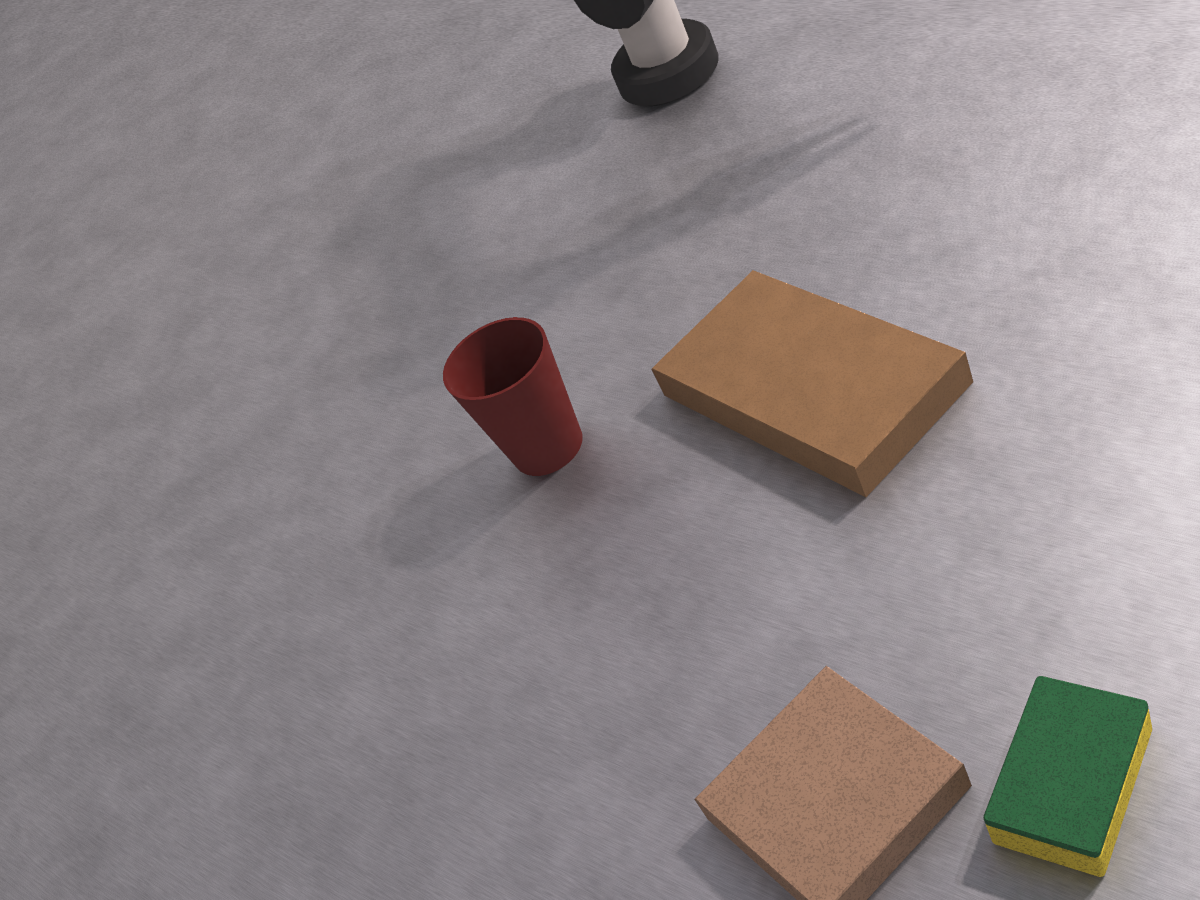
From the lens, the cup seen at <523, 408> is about 109.2 cm away.
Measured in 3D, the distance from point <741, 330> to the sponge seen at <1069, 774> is 47.3 cm.
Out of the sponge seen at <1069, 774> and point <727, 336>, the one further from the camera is point <727, 336>.
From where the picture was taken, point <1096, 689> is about 81.5 cm away.
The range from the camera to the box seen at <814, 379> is 106.6 cm.
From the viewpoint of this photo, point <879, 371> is 104.6 cm away.
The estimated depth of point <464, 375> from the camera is 114.0 cm.
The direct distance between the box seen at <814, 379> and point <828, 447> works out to 7.4 cm.
